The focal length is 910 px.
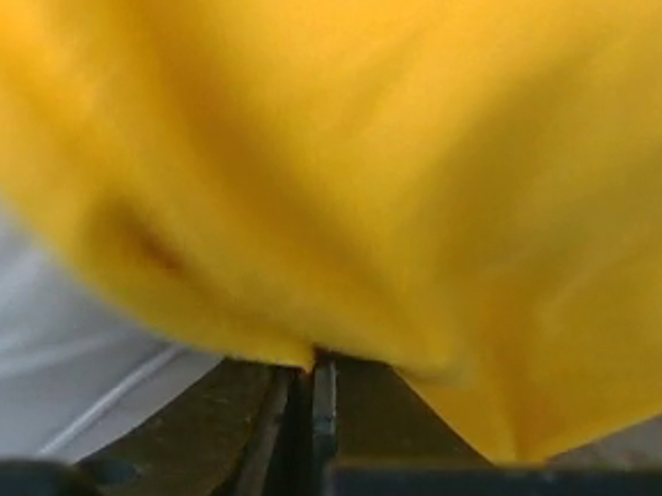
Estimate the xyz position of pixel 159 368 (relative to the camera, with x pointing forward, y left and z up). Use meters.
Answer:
(0.148, 0.027, -0.019)

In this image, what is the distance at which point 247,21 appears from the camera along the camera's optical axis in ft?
0.36

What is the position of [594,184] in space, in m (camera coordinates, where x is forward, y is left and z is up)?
(0.118, -0.035, 0.008)

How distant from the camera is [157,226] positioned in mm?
117

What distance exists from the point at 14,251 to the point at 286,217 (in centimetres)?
4.3

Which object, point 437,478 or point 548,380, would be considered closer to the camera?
point 437,478

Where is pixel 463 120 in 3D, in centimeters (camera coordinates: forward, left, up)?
(11.0, -1.6, 1.6)

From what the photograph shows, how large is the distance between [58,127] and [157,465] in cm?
5.3

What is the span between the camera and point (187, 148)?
11.2 centimetres

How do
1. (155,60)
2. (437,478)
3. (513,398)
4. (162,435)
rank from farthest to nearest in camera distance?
1. (513,398)
2. (155,60)
3. (162,435)
4. (437,478)

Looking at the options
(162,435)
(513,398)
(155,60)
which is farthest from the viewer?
(513,398)

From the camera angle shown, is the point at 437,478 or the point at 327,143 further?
the point at 327,143

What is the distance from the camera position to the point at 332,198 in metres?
0.11

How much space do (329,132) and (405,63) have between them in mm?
12

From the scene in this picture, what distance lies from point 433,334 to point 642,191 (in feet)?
0.11

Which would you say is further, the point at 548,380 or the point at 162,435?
the point at 548,380

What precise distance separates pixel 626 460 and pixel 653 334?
0.328 ft

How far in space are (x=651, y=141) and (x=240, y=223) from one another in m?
0.05

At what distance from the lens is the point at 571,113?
11.2 cm

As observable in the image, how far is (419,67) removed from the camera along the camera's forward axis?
109 mm

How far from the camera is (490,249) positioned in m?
0.12

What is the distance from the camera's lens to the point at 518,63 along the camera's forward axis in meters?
0.11

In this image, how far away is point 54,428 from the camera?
157 mm
